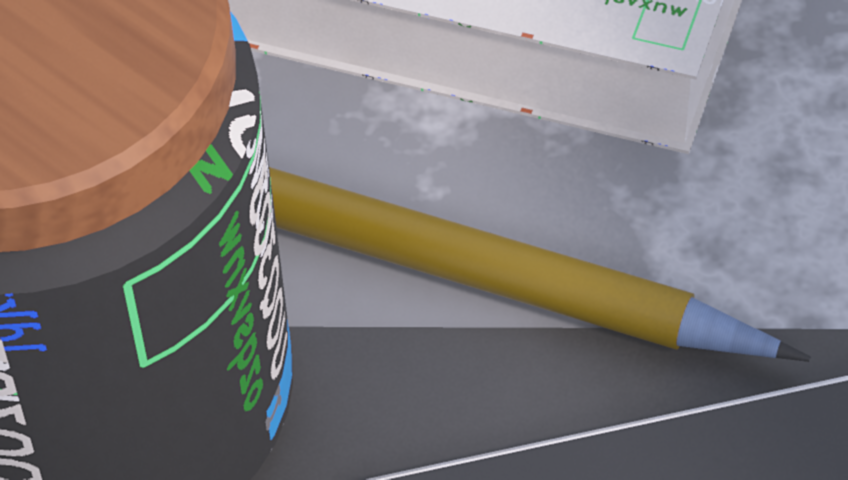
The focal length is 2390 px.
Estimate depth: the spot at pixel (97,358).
40.4cm.
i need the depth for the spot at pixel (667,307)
47.8cm.
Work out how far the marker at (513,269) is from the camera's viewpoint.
48.6cm.
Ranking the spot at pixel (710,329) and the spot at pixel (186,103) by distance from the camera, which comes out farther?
The spot at pixel (710,329).
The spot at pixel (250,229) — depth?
41.6cm.
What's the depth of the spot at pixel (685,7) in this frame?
51.0cm.
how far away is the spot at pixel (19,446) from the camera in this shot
42.2cm.
